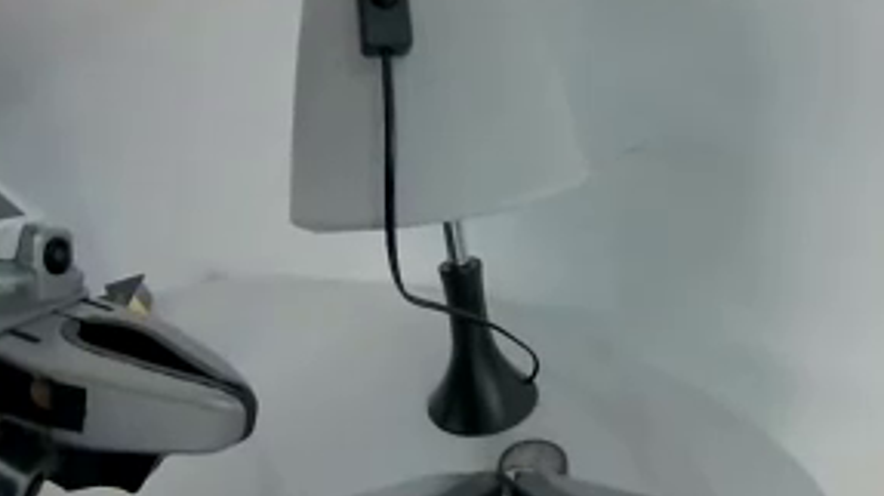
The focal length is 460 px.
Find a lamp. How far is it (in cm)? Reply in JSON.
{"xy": [420, 26], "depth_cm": 22.5}
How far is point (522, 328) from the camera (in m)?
0.54
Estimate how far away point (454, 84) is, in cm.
23.5
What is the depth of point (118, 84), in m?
0.81
